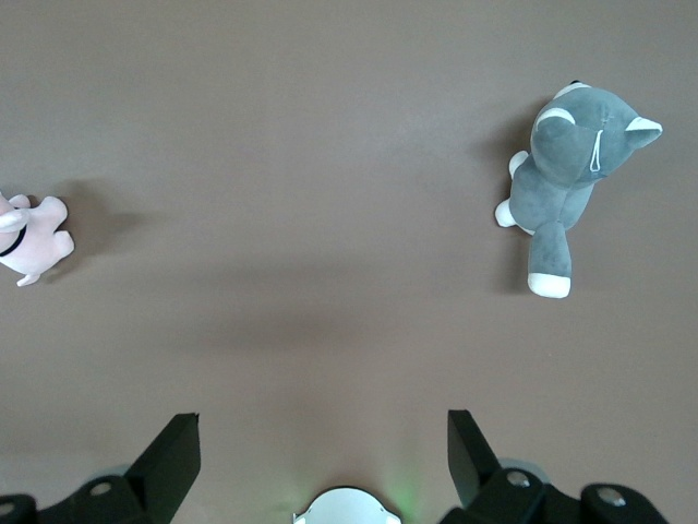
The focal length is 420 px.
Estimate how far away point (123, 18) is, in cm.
60.9
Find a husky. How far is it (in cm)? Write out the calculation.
Location: (567, 165)
Edges: (530, 243), (615, 95)
Size in pixels = sqrt((615 - 530)**2 + (243 - 95)**2) = 171 px
True size ~ 19.8 cm
Depth = focal length * true size / size in pixels = 420 * 19.8 / 171 = 48.6 cm
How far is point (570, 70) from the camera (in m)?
0.597
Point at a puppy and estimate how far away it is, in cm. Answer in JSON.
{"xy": [27, 237], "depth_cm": 60.2}
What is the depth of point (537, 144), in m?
0.507
